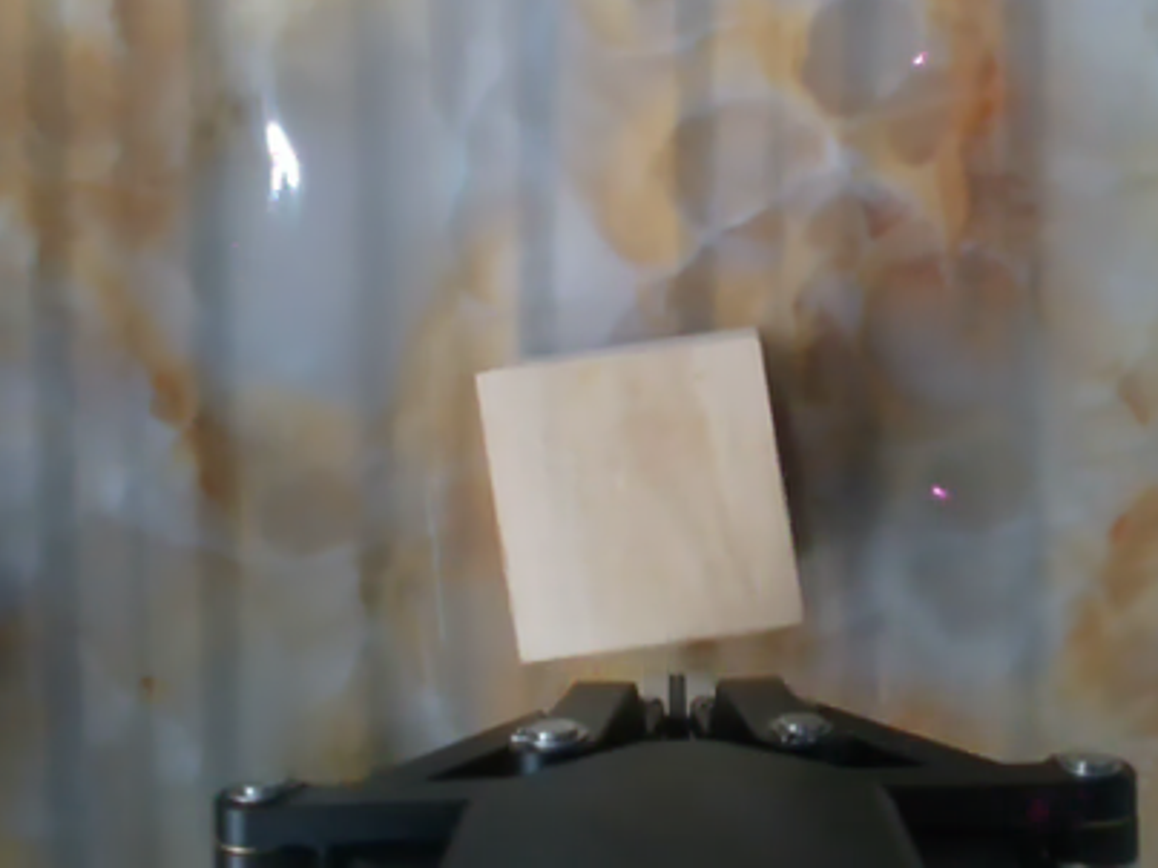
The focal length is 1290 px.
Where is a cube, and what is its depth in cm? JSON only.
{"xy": [639, 495], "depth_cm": 26.2}
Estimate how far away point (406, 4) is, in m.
0.317
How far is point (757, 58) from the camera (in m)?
0.316
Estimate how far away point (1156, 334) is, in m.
0.318
